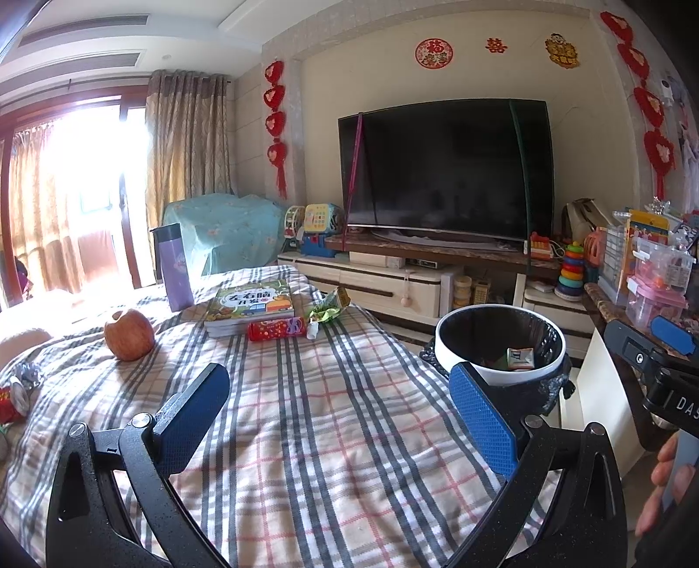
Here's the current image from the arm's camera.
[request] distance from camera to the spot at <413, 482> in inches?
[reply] ~6.8 inches.
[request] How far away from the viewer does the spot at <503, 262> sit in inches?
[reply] ~39.0 inches.
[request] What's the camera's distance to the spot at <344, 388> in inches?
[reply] ~11.6 inches.
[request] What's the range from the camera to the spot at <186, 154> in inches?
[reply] ~80.4 inches.
